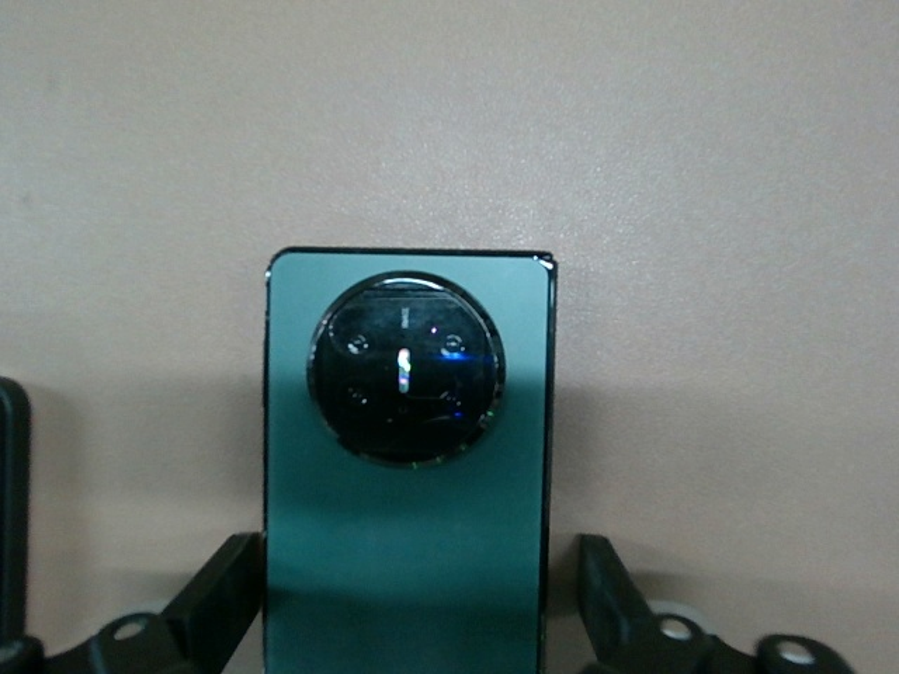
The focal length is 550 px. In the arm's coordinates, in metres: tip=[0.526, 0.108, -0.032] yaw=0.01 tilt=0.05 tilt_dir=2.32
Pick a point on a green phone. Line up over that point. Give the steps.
Green phone: at (408, 562)
Where the gripper would land: (419, 548)
Error right in the image: about 0.001 m
Error up in the image: about 0.011 m (measured in the arm's xy plane; from this camera angle, the point appears below the landing spot)
Image right, in the arm's axes = (cos(yaw), sin(yaw)) = (cos(0.01), sin(0.01)) = (1.000, 0.010)
Image up, in the arm's axes = (-sin(yaw), cos(yaw)) = (-0.010, 1.000)
Move = error right * image right + error up * image up = 0.001 * (1.000, 0.010) + 0.011 * (-0.010, 1.000) = (0.001, 0.011) m
Target = tip + move = (0.526, 0.108) + (0.001, 0.011) = (0.527, 0.119) m
Length of the move = sqrt(0.001^2 + 0.011^2) = 0.011 m
Lined up before the move (within 0.02 m)? 0.011 < 0.02, so yes
